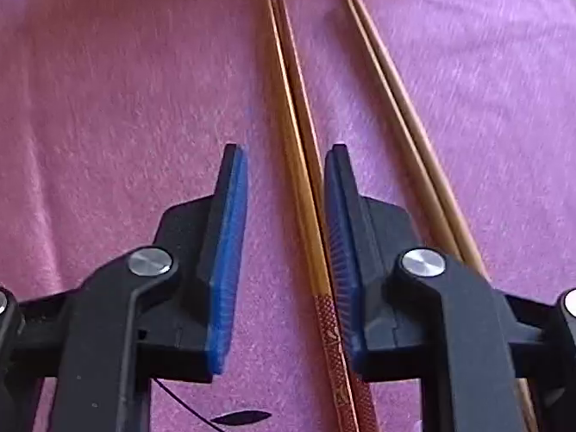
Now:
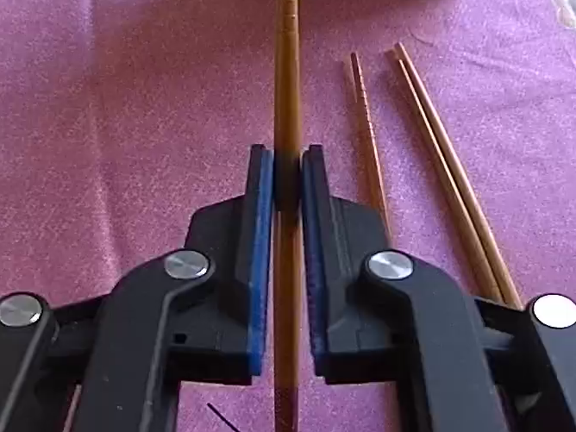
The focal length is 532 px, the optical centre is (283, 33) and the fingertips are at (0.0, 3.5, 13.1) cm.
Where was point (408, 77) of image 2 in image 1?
[357, 16]
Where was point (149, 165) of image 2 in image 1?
[80, 114]
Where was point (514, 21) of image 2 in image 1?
out of view
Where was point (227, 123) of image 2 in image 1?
[161, 67]
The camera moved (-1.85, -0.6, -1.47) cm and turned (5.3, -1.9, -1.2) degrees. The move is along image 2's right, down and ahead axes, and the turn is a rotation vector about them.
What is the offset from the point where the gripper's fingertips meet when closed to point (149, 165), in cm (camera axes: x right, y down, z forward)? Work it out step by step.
Same point in image 1: (80, 114)
Lens distortion: too large to triangulate
Depth ≈ 21.0 cm
Right of the camera ≈ -5.5 cm
Down from the camera ≈ 5.5 cm
Offset = (right, down, depth) − fingertips = (-5.5, 5.5, 21.0) − (0.0, 3.5, 13.1) = (-5.5, 2.0, 7.9) cm
Is that point where the fingertips would close? no
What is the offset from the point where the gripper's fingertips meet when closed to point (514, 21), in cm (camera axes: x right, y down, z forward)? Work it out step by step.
Same point in image 1: out of view, so can't triangulate
Depth ≈ 27.5 cm
Right of the camera ≈ 12.8 cm
Down from the camera ≈ -0.7 cm
Offset = (right, down, depth) − fingertips = (12.8, -0.7, 27.5) − (0.0, 3.5, 13.1) = (12.8, -4.2, 14.4) cm
Is that point where the fingertips would close? no
